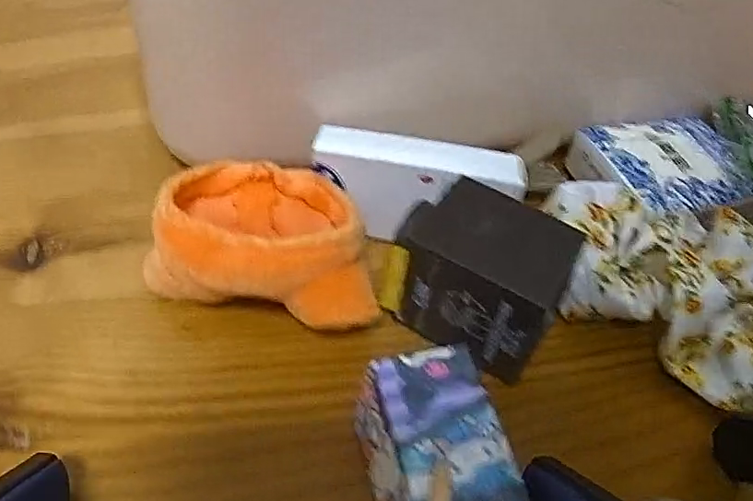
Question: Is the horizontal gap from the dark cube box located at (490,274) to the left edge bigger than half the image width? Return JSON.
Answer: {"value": "yes"}

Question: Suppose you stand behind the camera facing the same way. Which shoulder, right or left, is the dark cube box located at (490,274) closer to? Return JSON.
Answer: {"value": "right"}

